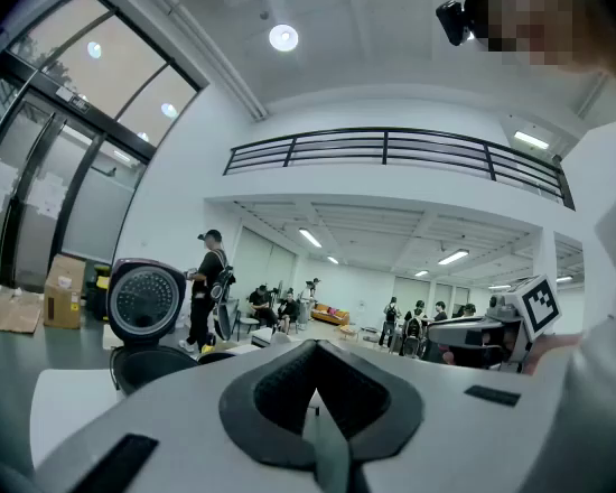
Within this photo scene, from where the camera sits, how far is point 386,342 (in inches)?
171.79

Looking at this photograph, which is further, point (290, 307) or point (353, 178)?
point (290, 307)

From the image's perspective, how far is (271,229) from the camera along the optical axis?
16.489 ft

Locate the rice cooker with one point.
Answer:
[146,301]

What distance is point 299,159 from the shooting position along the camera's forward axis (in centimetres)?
259.5

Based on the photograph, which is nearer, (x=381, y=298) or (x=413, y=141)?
(x=413, y=141)

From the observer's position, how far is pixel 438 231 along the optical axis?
102.13 inches

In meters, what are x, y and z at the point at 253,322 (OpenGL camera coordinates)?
(-1.204, -1.648, -3.417)

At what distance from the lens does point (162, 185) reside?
7.620ft

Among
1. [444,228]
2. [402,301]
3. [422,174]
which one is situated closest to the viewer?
[422,174]

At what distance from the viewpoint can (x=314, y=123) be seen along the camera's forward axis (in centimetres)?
287.2

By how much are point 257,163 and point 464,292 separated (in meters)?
6.563

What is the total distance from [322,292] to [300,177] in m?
3.772

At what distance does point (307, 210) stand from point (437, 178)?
1.962m

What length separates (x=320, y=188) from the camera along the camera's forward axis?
2.072 m

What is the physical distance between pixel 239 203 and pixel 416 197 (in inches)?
137.60

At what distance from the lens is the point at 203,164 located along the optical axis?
290.2 cm

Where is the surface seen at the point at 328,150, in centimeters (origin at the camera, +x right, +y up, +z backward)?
(31.1, 149.4, -244.0)
